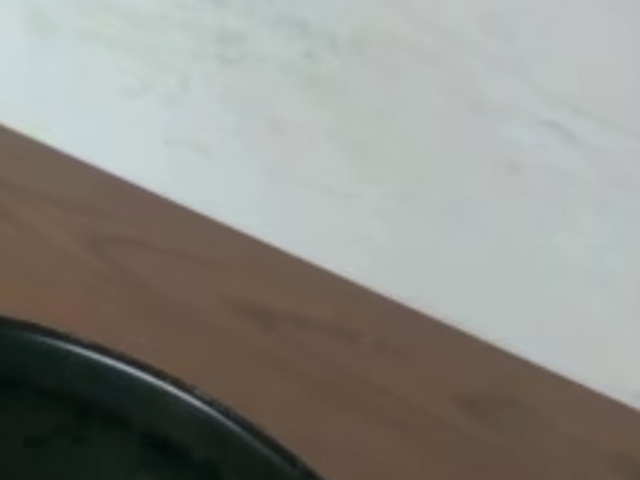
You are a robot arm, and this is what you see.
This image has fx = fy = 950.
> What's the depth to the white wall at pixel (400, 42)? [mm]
It's 596 millimeters away.
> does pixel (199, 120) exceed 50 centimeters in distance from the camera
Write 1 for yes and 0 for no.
1
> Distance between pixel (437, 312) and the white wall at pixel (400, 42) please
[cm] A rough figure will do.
Looks like 18 centimeters.
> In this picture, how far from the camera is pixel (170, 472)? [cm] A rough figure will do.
Estimated at 38 centimeters.
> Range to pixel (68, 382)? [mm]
395 millimeters from the camera.
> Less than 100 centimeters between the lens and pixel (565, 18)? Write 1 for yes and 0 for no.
1
